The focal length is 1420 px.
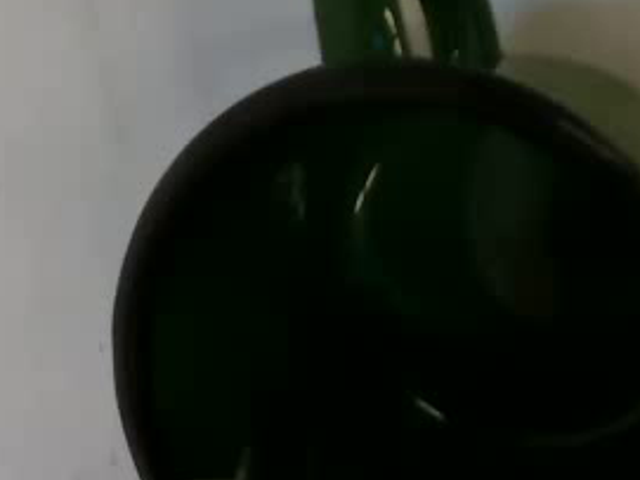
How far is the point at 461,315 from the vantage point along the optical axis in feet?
0.884

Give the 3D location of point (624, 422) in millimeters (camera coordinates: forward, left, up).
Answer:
(256, -54, -32)

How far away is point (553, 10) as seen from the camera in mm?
255

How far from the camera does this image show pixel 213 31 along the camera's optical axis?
0.925ft

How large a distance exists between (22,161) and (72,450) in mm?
64

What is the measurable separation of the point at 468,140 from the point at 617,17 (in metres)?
0.035

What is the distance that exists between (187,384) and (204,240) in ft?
0.083

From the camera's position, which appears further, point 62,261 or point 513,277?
point 62,261

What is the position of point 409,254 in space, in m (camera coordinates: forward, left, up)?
(0.271, -0.017, -0.003)

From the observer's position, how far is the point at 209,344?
236mm

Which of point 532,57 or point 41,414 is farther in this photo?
point 41,414

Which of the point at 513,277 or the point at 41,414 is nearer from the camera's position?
the point at 513,277

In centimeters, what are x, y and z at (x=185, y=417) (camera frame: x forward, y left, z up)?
(23.2, 2.2, -2.8)

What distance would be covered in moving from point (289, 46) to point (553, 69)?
2.08 inches

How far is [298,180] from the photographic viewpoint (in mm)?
247

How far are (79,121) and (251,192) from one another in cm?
8.3

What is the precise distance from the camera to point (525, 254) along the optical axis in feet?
0.858

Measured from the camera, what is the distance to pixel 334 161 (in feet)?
0.856

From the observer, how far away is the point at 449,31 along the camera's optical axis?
24.3cm

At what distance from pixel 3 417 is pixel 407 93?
6.65 inches

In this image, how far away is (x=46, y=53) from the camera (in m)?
0.297
